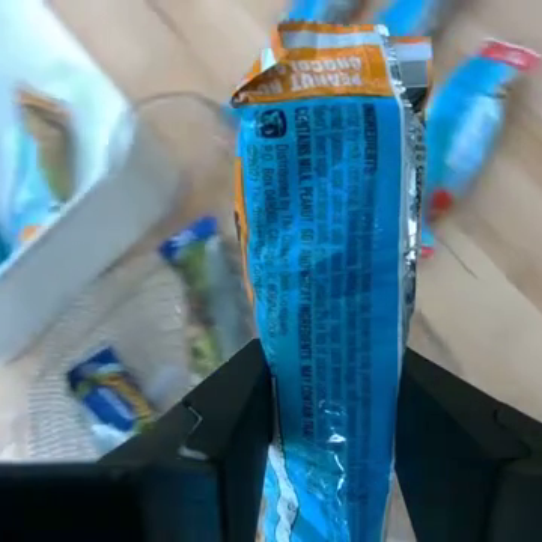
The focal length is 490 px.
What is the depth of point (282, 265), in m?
0.083
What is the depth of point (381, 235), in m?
0.080
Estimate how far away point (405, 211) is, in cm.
8.1
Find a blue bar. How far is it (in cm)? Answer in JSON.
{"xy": [331, 258], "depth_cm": 8.1}
